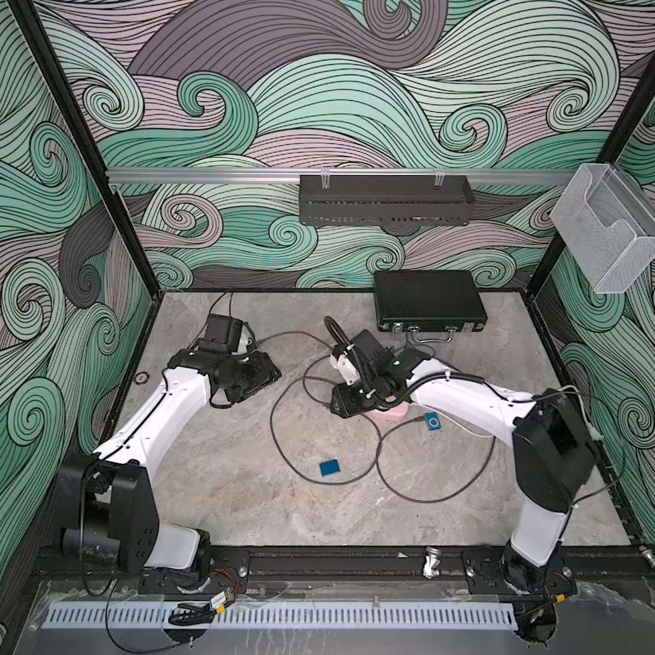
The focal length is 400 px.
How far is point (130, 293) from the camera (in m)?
1.147
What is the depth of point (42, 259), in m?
0.792
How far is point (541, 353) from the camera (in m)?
1.090
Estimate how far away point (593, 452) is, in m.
0.498
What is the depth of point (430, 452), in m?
0.905
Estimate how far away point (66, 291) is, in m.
0.862
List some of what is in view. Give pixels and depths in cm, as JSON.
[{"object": "black base rail", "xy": [471, 570], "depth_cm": 74.0}]
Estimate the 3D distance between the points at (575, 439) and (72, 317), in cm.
97.1
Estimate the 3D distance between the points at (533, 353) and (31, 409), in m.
1.184
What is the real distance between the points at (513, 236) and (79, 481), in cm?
115.8
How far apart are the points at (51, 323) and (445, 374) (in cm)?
78.2
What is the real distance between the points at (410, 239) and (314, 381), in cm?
49.7
